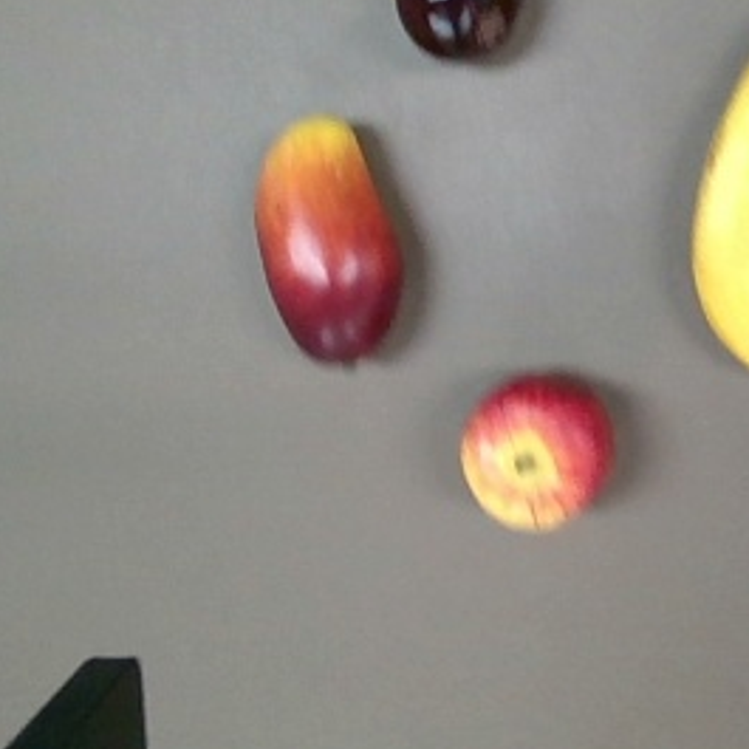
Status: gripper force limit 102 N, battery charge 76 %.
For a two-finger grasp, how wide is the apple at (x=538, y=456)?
About 7.2 centimeters across.
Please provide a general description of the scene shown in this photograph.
The photograph shows several fruit-like objects spread out on a plain grey surface. A red and yellow apple and an elongated object shading from yellow to dark red are fully visible, while a glossy dark object and a yellow object are cut off by the edges. A black shape, probably part of the gripper, appears in the lower left corner.
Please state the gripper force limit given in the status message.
The gripper force limit is 102 N.
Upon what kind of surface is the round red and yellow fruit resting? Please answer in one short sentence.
The round red and yellow fruit is resting on a plain grey surface.
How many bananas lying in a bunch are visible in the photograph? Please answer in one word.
Zero.
